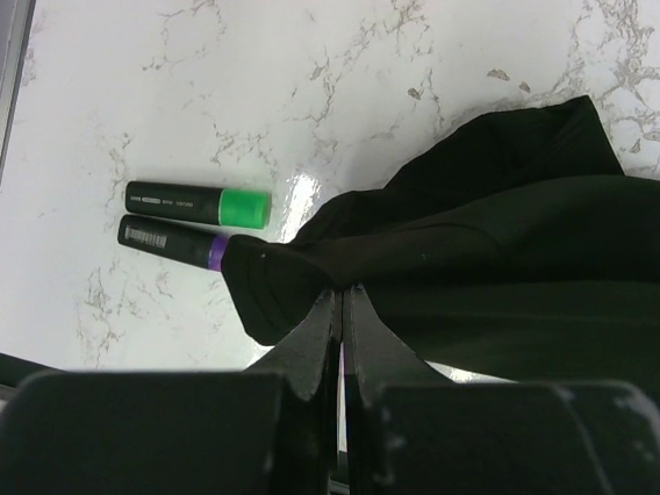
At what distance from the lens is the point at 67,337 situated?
1.214 ft

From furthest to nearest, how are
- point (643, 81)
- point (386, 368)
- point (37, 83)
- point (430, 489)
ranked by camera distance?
1. point (37, 83)
2. point (643, 81)
3. point (386, 368)
4. point (430, 489)

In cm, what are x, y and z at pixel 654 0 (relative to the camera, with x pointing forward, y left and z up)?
(30.5, -22.9, 17.4)

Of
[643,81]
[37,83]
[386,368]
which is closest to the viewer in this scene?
[386,368]

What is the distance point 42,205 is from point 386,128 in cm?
27.1

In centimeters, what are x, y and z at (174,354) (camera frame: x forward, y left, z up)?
(36.5, 12.2, -8.5)

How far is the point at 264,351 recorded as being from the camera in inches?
14.07

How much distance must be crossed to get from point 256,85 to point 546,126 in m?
0.212

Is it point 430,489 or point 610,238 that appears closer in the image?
point 430,489

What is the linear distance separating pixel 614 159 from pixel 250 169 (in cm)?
26.5

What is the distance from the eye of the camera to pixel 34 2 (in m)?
0.342

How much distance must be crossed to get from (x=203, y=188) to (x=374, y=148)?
5.08 inches

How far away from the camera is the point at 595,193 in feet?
1.063

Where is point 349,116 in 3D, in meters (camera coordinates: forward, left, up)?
(0.332, -0.014, 0.096)

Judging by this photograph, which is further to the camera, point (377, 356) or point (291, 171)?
point (291, 171)

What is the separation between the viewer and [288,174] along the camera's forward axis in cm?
34.0

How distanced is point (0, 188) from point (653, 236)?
50.1 cm

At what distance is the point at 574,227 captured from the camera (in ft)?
1.070

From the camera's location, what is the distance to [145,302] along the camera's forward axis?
36.1cm

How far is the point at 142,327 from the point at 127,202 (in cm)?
9.8

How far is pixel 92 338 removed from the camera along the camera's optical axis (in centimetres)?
36.8

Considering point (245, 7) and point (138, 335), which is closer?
point (245, 7)

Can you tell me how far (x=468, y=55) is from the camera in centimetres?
32.0
